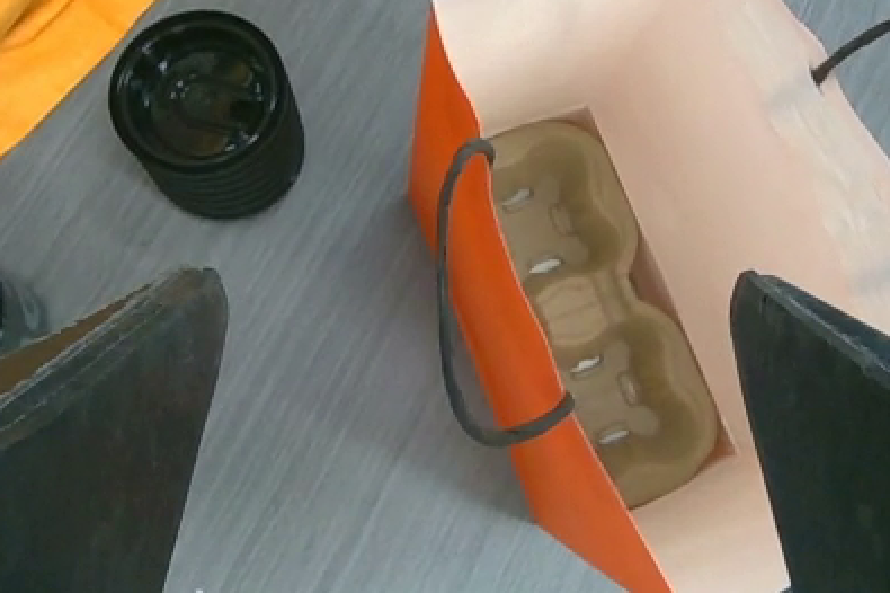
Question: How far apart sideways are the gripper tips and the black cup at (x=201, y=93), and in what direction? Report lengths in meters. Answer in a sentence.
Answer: The side-to-side move that centers the gripper on the black cup at (x=201, y=93) is 0.149 meters left.

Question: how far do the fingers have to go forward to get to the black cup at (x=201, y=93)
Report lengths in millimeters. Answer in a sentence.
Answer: Along where the gripper points, the separation between its tips and the black cup at (x=201, y=93) is 251 millimeters.

